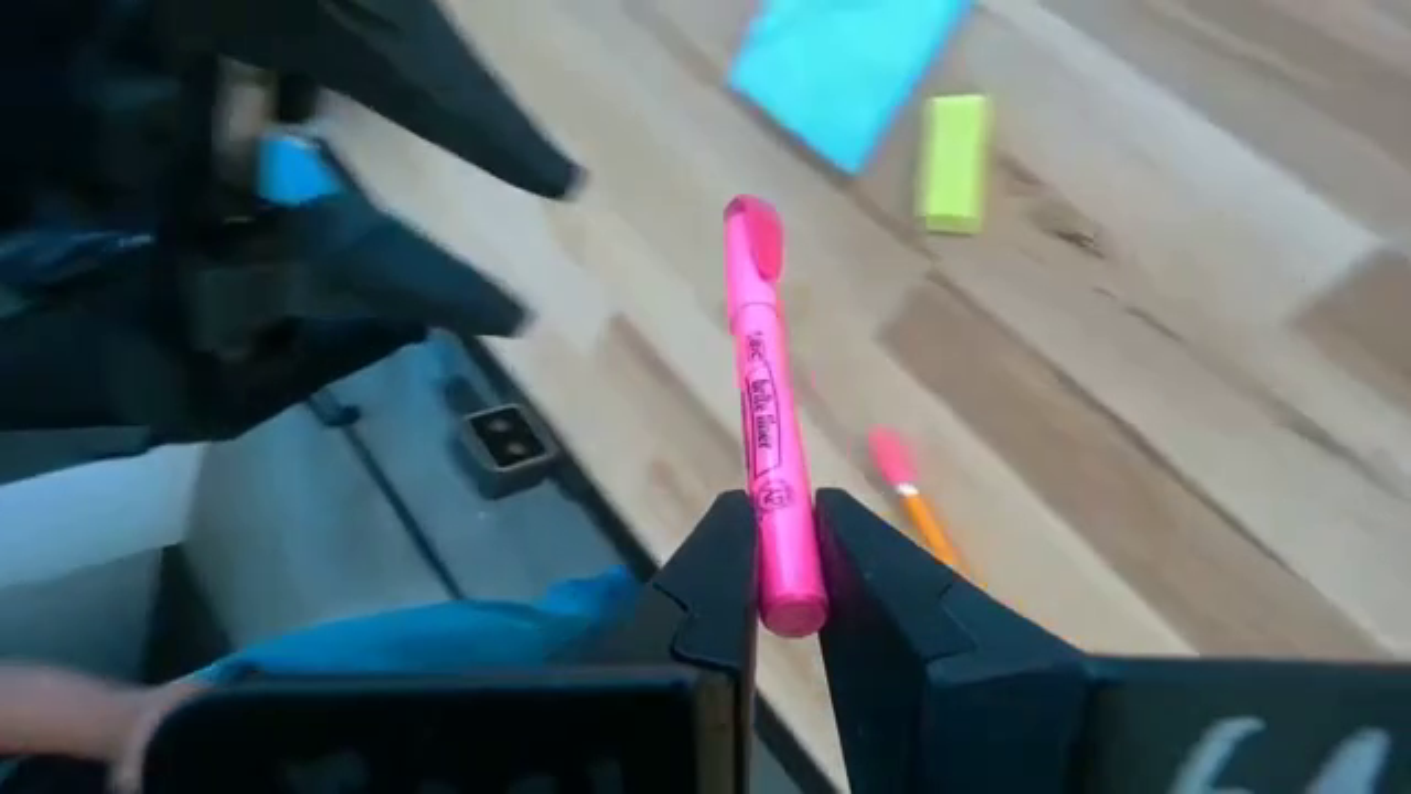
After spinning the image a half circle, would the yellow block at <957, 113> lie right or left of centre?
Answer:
left
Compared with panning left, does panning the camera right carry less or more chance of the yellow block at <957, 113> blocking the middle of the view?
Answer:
more
